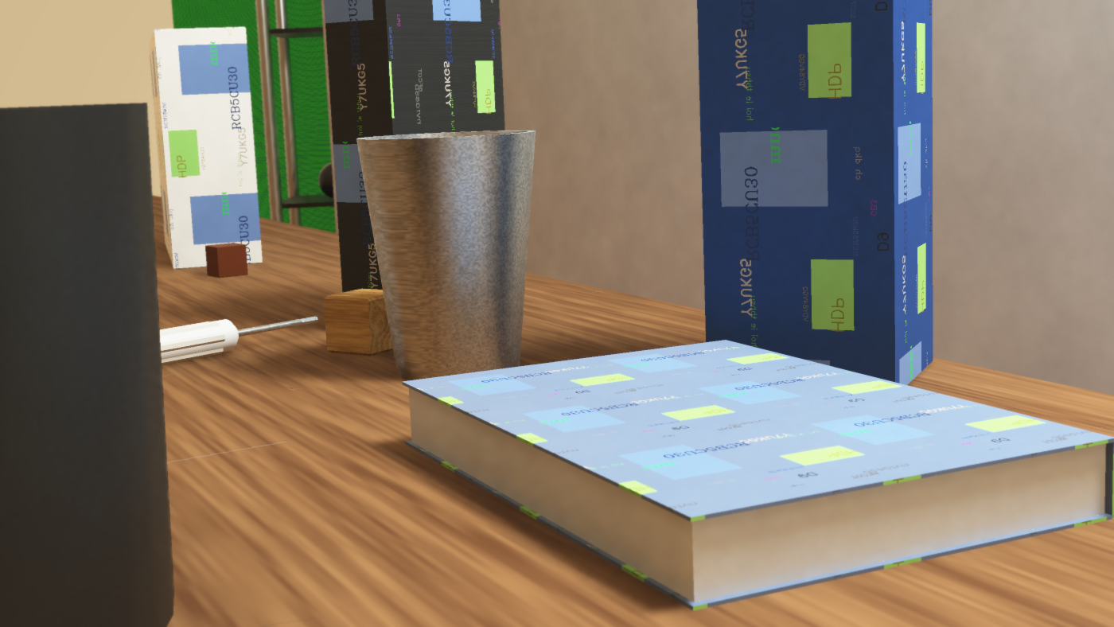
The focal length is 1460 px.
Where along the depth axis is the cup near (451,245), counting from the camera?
57.3 cm
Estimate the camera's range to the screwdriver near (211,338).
66.2 cm
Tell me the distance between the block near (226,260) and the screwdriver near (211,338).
31.9 cm
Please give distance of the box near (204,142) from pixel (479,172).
50.9 cm
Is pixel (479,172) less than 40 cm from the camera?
No
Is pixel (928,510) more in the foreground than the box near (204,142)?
Yes
